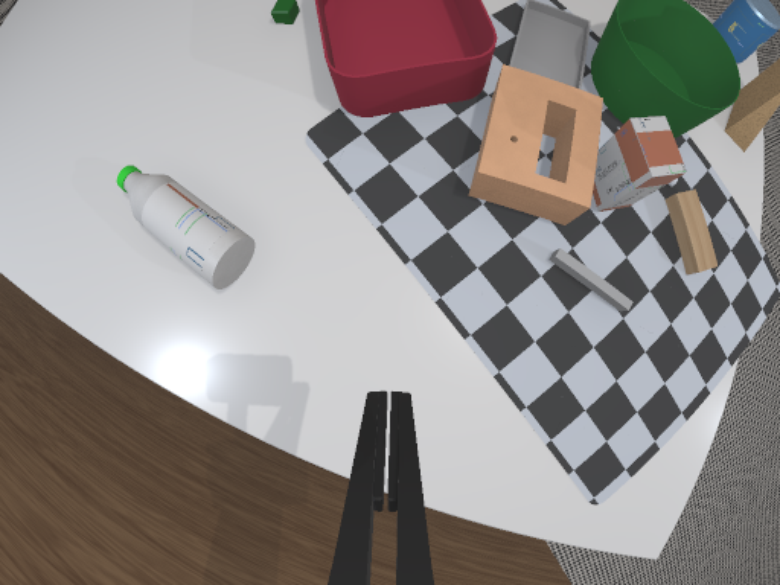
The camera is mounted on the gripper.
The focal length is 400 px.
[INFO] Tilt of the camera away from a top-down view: 6 deg
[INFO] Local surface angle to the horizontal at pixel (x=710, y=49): 86 deg
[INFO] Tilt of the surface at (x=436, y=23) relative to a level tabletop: 0 deg
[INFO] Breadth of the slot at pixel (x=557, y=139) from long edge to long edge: 3cm
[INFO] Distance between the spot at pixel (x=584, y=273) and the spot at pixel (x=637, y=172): 11cm
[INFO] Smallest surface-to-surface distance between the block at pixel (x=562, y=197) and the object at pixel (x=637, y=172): 1cm
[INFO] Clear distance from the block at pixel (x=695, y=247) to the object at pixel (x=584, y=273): 9cm
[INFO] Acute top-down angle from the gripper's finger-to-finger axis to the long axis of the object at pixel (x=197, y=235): 34 deg
